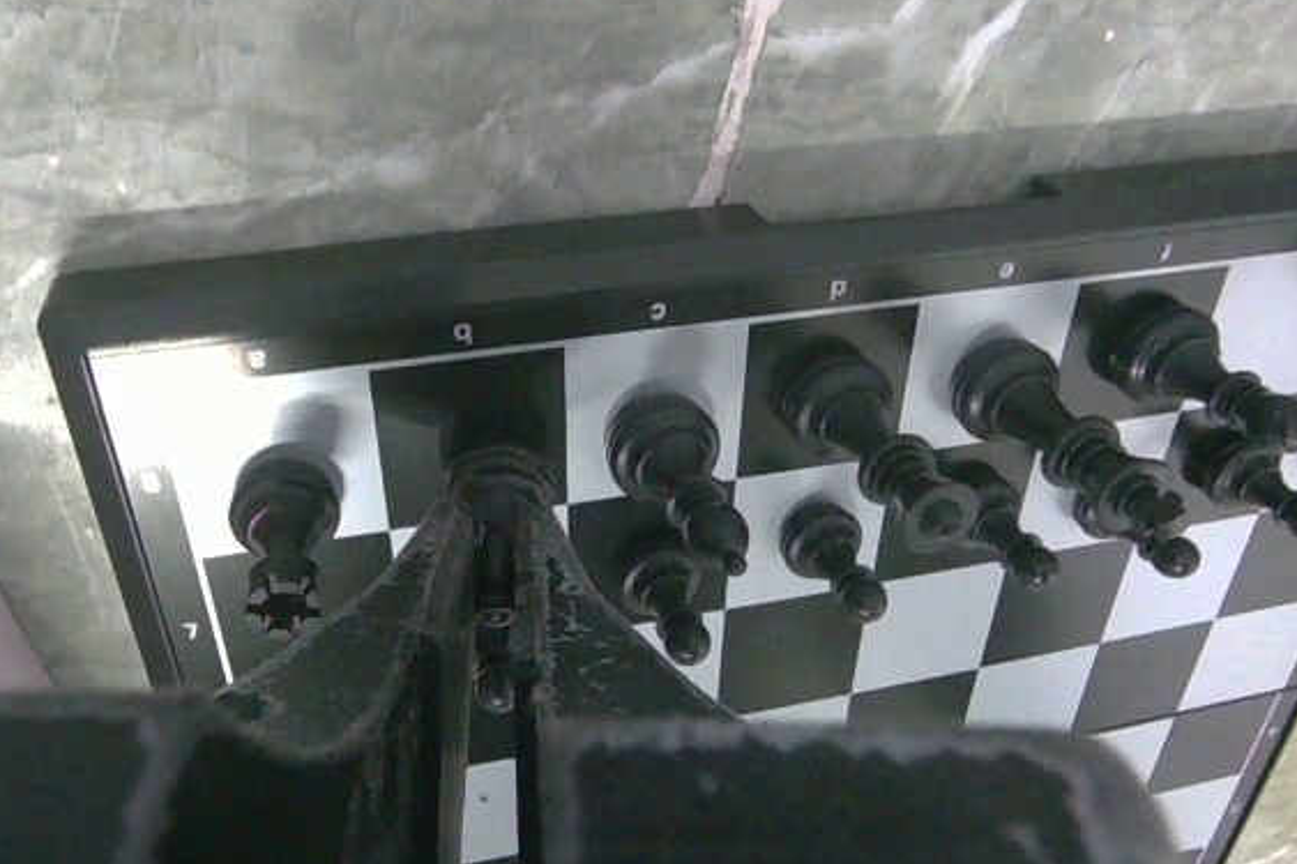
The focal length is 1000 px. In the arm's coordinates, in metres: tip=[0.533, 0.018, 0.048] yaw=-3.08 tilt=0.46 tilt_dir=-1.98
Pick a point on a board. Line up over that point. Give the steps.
Board: pixel (607, 289)
Going straight down, the gripper lands at: (480, 444)
Error right in the image: about 0.021 m
Error up in the image: about 0.027 m
Image right, in the arm's axes = (cos(yaw), sin(yaw)) = (cos(-3.08), sin(-3.08)) = (-0.998, -0.062)
Image up, in the arm's axes = (-sin(yaw), cos(yaw)) = (0.062, -0.998)
Move = error right * image right + error up * image up = 0.021 * (-0.998, -0.062) + 0.027 * (0.062, -0.998) = (-0.019, -0.028) m
New position = tip + move = (0.533, 0.018) + (-0.019, -0.028) = (0.514, -0.010) m
Length of the move = sqrt((-0.019)^2 + (-0.028)^2) = 0.034 m
Lined up to begin with (within 0.02 m)? 0.034 >= 0.02, so no
